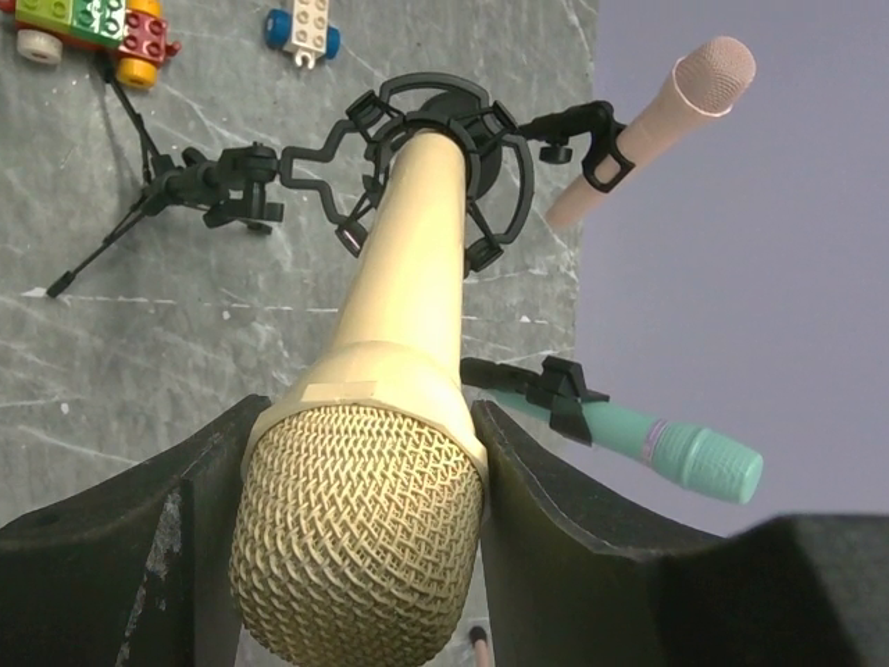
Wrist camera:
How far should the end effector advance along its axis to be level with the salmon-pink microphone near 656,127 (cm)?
Looks like 32.4 cm.
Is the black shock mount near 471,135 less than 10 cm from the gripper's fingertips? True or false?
False
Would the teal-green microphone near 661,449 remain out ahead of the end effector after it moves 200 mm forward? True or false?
False
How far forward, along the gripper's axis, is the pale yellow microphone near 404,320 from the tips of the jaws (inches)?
0.3 in along the approach axis.
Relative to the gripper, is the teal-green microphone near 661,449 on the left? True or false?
False
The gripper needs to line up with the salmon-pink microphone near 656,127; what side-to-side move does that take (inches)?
From here, 7.9 in right.
